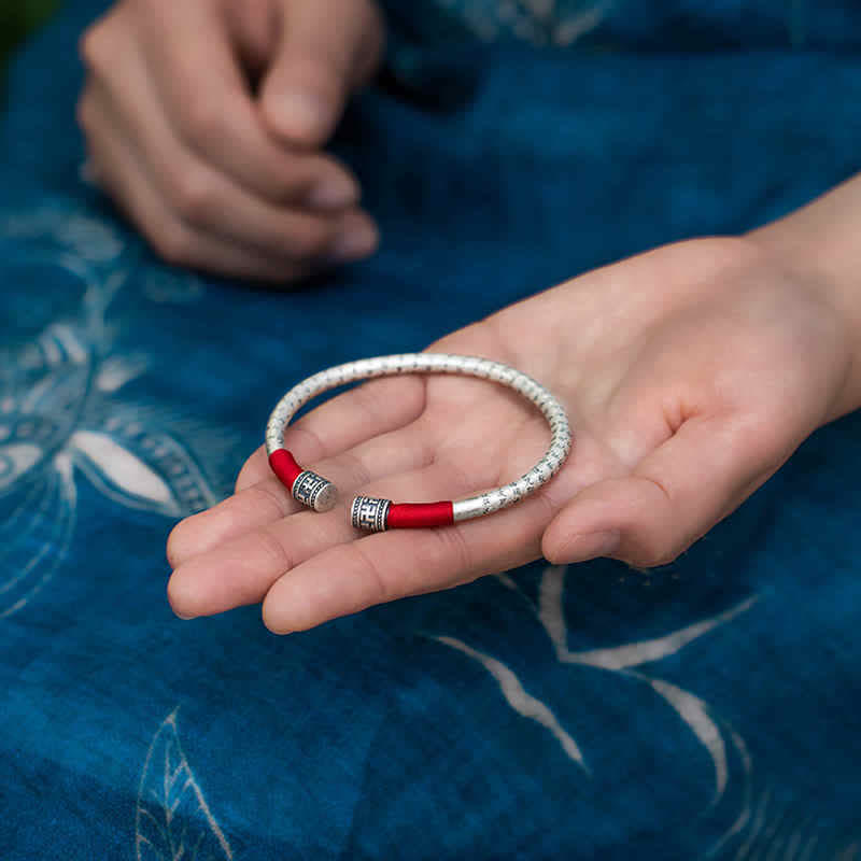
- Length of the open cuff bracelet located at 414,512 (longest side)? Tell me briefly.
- About 6.2 centimetres, I think.
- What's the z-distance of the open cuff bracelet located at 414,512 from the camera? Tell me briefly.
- About 26.0 centimetres from the camera.
